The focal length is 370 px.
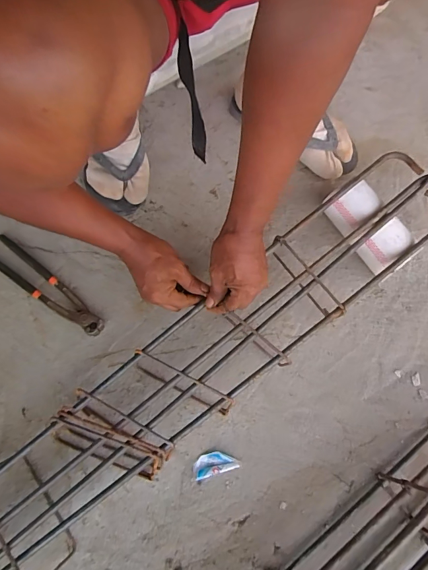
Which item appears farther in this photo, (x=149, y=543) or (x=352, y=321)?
(x=352, y=321)

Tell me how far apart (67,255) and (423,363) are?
0.58m

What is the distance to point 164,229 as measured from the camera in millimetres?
608

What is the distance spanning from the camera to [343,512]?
0.49 meters

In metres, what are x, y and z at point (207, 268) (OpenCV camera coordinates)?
(-0.011, -0.026, 0.592)

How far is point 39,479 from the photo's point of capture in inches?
19.17

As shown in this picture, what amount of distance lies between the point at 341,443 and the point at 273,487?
0.11 metres

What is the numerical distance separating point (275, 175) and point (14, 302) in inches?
17.36

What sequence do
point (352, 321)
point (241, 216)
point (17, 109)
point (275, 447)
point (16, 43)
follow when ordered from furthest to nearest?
1. point (352, 321)
2. point (275, 447)
3. point (241, 216)
4. point (17, 109)
5. point (16, 43)

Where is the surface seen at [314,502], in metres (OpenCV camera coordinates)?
(0.134, 0.290, 0.492)

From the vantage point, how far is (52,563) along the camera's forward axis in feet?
1.53

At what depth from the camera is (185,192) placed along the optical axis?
0.63 metres

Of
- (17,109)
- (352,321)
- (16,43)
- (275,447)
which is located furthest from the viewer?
(352,321)

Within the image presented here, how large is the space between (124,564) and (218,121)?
70.4cm

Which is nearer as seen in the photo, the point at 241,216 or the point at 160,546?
the point at 241,216

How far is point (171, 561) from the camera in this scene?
18.36 inches

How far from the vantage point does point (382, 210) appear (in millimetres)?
540

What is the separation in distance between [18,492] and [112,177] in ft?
1.53

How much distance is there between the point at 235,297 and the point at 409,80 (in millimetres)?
644

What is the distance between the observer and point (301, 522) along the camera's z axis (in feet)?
1.59

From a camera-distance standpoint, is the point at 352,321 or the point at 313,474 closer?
the point at 313,474

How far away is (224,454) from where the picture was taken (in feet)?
1.64

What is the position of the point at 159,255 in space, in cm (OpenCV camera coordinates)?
(-6.8, -3.7, 45.8)
